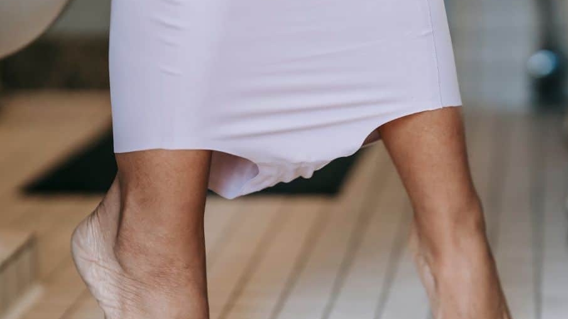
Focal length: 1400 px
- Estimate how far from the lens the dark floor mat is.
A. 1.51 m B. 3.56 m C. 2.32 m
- C. 2.32 m
